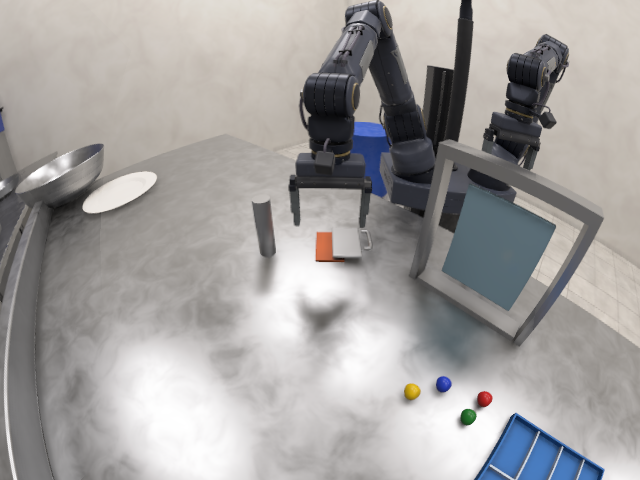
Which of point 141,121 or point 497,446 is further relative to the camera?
point 141,121

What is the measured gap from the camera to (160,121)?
244.1cm

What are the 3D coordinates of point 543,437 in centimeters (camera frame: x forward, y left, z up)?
(24.0, -32.7, -28.9)

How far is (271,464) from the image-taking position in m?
0.26

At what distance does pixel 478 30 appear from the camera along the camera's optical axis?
2.15 metres

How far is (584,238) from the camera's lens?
0.809 ft

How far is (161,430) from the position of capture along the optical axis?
0.28 metres

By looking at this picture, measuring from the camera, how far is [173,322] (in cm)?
43.5

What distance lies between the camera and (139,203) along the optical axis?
787 millimetres

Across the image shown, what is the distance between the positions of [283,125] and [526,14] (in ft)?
11.04

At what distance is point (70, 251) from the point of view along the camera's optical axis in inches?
23.01

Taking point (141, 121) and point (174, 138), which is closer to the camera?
point (141, 121)

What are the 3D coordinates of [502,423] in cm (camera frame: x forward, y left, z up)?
(28.0, -26.2, -26.4)

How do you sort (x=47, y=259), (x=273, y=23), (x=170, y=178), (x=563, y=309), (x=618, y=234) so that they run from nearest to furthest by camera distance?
(x=563, y=309)
(x=47, y=259)
(x=170, y=178)
(x=618, y=234)
(x=273, y=23)

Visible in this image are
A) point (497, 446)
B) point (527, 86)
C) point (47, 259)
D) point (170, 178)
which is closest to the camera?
point (497, 446)

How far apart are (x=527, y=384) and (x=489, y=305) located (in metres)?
0.17

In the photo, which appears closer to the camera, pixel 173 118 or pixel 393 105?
pixel 393 105

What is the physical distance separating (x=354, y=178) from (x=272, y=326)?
27.5cm

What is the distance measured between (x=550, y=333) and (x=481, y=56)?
325.8 centimetres

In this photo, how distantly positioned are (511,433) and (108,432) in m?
0.58

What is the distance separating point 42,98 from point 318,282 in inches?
119.46

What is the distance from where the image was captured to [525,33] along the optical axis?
5.844ft

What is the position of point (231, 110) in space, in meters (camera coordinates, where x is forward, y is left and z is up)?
(2.959, 1.049, 1.535)
